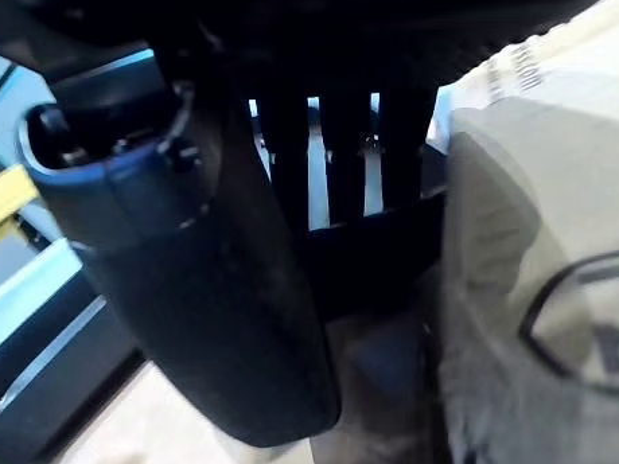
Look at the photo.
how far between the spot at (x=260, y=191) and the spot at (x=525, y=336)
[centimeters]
5.8 centimeters

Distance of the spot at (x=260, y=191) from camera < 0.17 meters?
Yes

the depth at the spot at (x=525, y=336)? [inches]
3.1 inches

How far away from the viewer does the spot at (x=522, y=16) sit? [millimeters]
64 millimeters

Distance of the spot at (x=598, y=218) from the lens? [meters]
0.088 meters

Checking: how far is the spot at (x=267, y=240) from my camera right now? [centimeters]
6.7 centimeters

